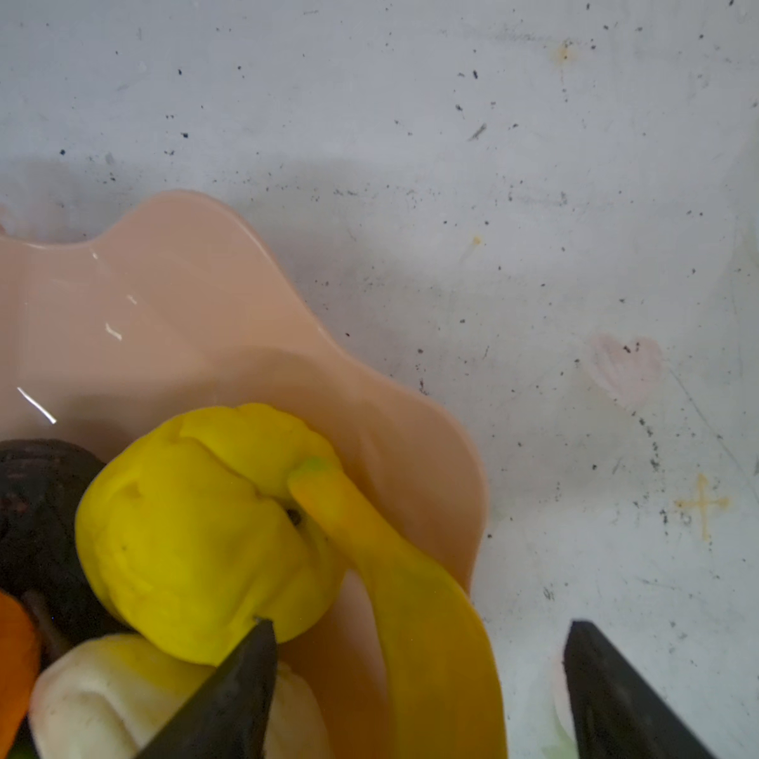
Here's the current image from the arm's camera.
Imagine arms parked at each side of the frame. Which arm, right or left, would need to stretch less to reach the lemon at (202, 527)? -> left
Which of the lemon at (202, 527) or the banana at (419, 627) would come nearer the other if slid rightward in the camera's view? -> the lemon
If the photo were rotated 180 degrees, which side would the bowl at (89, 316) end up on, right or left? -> right
